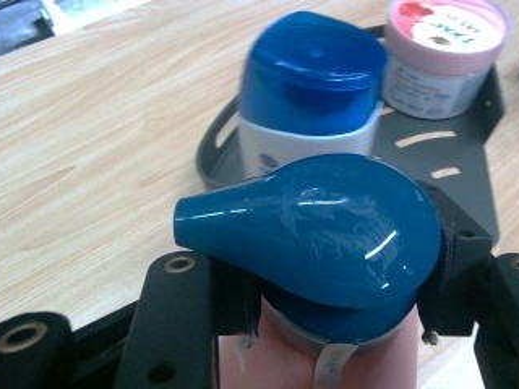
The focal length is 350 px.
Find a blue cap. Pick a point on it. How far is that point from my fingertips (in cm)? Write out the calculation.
Where the fingertips would meet: at (330, 218), depth ≈ 11.4 cm
Blue cap: at (310, 86), depth ≈ 10.5 cm
Ahead = object depth − fingertip depth = 10.5 − 11.4 = -0.9 cm
Right of the fingertips ≈ -0.6 cm
Down from the fingertips ≈ -4.0 cm
Straight-line distance = √(ahead² + right² + down²) = √((-0.9)² + (-0.6)² + (-4.0)²) = 4.1 cm
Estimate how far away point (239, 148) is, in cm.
29.8
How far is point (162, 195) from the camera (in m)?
0.28
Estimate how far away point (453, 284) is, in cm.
7.9
